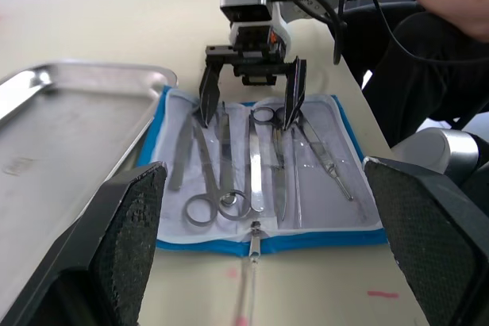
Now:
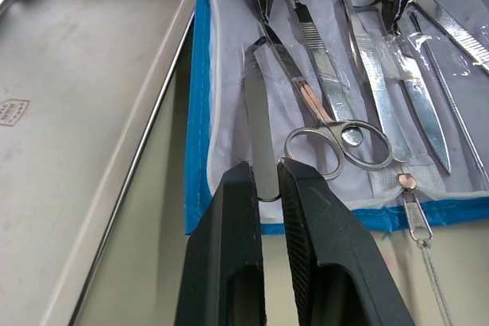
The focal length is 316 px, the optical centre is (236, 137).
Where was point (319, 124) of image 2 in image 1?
[211, 191]
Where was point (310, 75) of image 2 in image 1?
[216, 161]
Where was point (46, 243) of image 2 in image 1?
[18, 250]
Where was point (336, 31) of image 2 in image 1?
[243, 134]
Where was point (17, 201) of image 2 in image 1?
[6, 223]
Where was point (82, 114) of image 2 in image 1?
[66, 171]
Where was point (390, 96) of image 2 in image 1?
[263, 175]
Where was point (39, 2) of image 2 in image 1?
[57, 97]
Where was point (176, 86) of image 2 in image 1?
[133, 158]
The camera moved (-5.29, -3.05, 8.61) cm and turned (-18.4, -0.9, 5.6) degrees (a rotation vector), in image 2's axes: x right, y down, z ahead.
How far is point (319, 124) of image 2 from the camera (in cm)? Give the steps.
Match in image 1: (211, 191)
Lens distortion: small
With the camera's turn undone = (211, 191) rotated by (18.4, 0.9, -5.6) degrees = (216, 91)
Parallax in x = 216 - 319 = -103 px
Pixels from centre = 216 - 236 = -20 px
Depth = (focal length · move right - pixels from centre · move ahead) / parallax = (316 · (-5.29) - (-20) · 8.61) / (-103) = (-1671.64 - (-172.2)) / (-103) = -1499.44 / (-103) = 14.6 cm
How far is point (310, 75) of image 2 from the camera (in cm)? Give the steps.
Match in image 1: (216, 161)
Lens distortion: small
With the camera's turn undone = (216, 161) rotated by (18.4, 0.9, -5.6) degrees = (218, 60)
Parallax in x = 218 - 310 = -92 px
Pixels from centre = 218 - 236 = -18 px
Depth = (focal length · move right - pixels from centre · move ahead) / parallax = (316 · (-5.29) - (-18) · 8.61) / (-92) = (-1671.64 - (-154.98)) / (-92) = -1516.66 / (-92) = 16.5 cm
